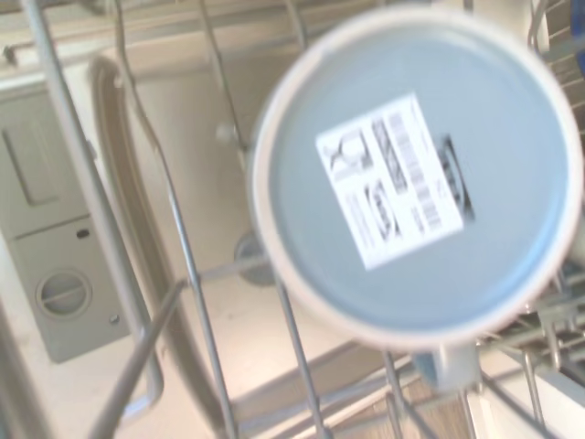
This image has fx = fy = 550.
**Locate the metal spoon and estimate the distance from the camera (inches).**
I can't find the metal spoon in this picture.

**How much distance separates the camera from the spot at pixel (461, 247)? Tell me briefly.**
5.1in.

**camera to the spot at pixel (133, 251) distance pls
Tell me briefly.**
Maybe 18.0in.

